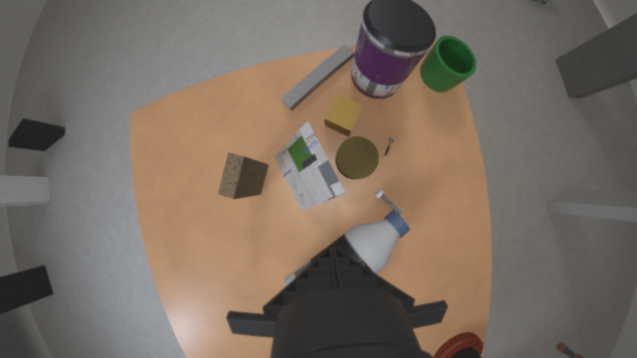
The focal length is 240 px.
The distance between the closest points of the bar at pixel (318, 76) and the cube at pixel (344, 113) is 31 mm.
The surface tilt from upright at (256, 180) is 0°.
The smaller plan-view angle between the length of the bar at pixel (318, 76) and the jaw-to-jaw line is 43°.
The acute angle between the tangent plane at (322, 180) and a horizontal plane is 52°.
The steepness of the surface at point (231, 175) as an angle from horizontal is 0°.
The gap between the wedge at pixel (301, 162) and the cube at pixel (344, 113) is 20 mm.
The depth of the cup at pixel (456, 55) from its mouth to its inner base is 54 mm.
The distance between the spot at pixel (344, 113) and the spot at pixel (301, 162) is 71 mm.
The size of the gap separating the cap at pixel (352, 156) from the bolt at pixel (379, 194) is 23 mm.
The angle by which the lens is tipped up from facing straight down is 2°.
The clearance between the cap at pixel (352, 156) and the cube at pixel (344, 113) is 6 mm.
